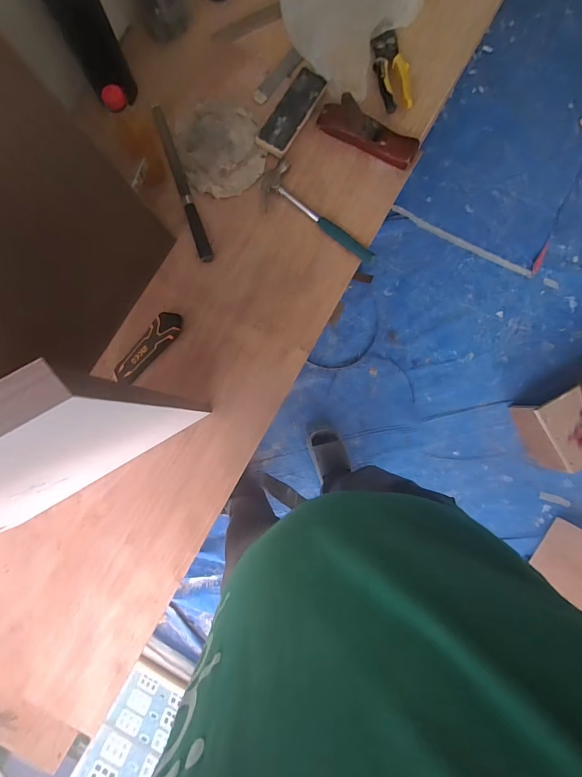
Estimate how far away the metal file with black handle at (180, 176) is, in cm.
71.0
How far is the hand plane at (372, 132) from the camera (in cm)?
70.2
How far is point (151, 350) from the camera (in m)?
0.67
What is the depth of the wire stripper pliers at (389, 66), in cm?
73.5
